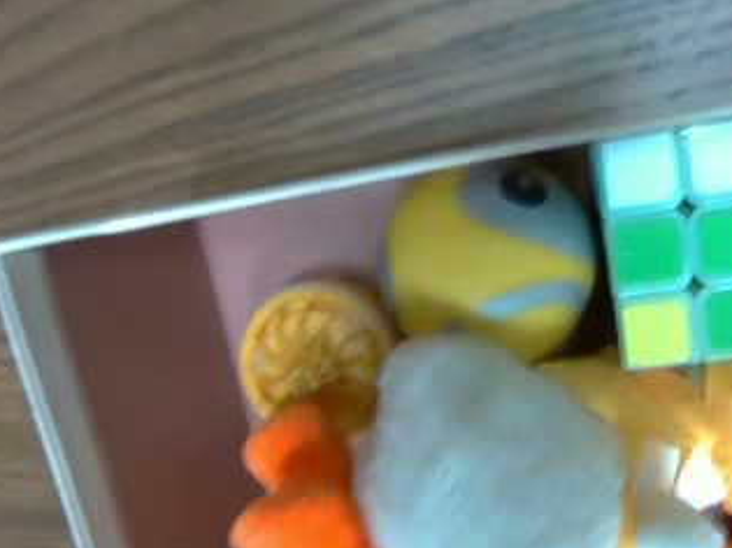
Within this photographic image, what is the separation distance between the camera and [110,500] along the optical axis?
19.0 cm

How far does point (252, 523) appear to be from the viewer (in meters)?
0.18

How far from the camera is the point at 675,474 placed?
0.18 m

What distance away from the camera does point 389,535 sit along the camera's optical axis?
0.571 feet

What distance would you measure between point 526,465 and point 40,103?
200 millimetres

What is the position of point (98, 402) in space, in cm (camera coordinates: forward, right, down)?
(19.2, -6.4, 3.2)

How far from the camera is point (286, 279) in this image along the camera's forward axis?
0.25 metres

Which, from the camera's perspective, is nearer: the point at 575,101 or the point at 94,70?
the point at 575,101

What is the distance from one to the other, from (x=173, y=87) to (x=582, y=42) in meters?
0.13

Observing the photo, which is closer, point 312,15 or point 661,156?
point 661,156

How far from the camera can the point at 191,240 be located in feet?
0.83

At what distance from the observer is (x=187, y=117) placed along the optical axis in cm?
25.4

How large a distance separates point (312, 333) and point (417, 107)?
75 millimetres

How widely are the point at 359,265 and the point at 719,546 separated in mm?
136

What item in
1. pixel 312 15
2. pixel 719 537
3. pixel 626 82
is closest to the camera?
pixel 719 537

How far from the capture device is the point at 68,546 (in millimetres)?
301

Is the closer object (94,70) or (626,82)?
(626,82)

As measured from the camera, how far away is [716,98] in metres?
0.21

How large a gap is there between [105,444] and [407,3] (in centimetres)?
14.8

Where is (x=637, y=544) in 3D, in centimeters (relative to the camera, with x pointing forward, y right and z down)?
(16.2, 6.2, 6.2)

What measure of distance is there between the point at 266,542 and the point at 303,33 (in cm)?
14.8

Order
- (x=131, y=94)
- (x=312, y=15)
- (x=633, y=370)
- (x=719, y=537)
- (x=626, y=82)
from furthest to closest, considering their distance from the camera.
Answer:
(x=131, y=94), (x=312, y=15), (x=626, y=82), (x=633, y=370), (x=719, y=537)

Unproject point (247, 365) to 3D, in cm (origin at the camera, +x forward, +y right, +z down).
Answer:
(23.8, -3.5, 2.9)
